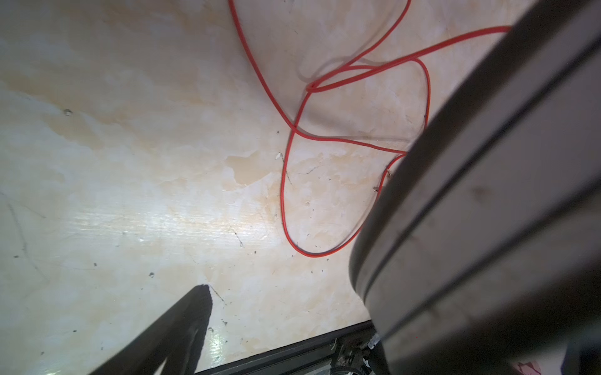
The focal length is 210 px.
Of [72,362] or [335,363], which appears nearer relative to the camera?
[72,362]

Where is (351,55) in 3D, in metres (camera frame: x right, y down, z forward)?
(0.048, -0.117, 0.214)

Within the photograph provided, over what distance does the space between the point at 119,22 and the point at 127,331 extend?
22.2 centimetres

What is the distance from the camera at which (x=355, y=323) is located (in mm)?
362

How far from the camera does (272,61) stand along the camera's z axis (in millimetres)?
178

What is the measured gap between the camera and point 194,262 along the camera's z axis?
0.193 metres

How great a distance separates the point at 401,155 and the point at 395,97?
0.078 metres

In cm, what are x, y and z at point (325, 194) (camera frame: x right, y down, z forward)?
(2.6, 1.8, 24.8)

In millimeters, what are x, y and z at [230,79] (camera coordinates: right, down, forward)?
(-58, -73, 166)

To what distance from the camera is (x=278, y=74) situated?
0.183 m

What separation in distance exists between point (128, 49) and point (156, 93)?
26 mm

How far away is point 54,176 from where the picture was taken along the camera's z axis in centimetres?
13.3

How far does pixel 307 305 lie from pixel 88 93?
29.9 centimetres

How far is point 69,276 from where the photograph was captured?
0.494 ft

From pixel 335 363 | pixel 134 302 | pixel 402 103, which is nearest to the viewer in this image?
pixel 134 302

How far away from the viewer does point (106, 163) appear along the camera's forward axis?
144 millimetres

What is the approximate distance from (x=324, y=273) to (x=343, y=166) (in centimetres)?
14.1

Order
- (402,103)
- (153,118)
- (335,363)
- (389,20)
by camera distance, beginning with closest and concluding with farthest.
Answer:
(153,118) < (389,20) < (402,103) < (335,363)

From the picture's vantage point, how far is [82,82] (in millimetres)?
127

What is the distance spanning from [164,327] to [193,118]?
135mm

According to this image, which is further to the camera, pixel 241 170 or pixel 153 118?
pixel 241 170

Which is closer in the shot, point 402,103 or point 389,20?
point 389,20

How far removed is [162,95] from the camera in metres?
0.148
